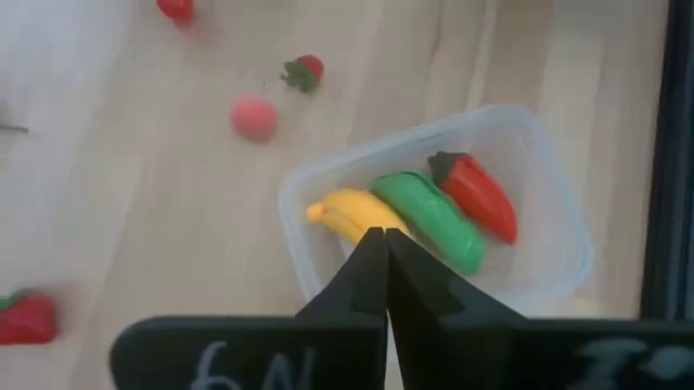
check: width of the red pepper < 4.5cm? Yes.
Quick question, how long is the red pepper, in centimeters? 8.1cm.
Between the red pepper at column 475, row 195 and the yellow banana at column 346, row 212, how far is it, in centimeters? 9.0cm.
